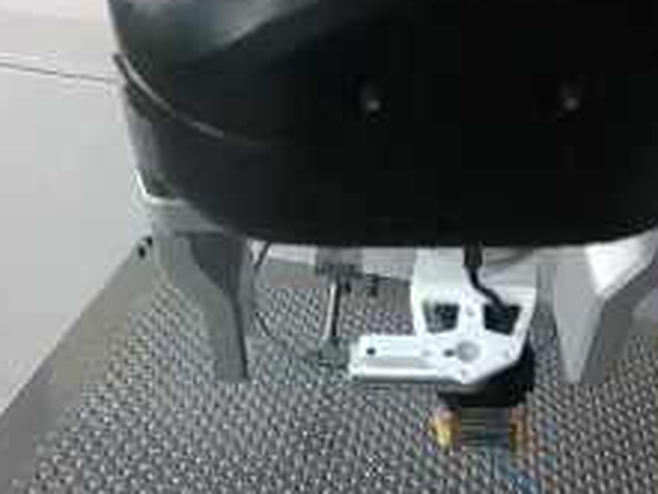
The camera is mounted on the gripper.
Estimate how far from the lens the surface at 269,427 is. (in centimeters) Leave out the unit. 78.7
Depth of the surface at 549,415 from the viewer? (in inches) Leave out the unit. 33.3
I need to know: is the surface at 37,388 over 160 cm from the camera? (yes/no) No
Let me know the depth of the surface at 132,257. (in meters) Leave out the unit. 1.033
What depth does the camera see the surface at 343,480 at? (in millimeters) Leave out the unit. 737
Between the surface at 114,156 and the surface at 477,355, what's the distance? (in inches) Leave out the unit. 46.1
